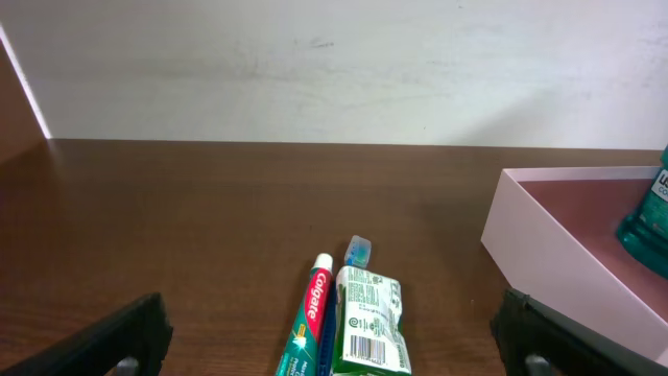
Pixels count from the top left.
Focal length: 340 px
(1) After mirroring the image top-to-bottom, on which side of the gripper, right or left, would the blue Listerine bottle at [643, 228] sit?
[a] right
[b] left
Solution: [a]
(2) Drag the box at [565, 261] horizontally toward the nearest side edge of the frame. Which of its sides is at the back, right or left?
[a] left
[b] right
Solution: [a]
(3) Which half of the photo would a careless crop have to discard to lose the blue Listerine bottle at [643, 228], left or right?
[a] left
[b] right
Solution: [b]
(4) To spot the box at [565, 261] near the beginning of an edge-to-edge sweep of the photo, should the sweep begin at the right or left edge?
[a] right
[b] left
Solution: [a]
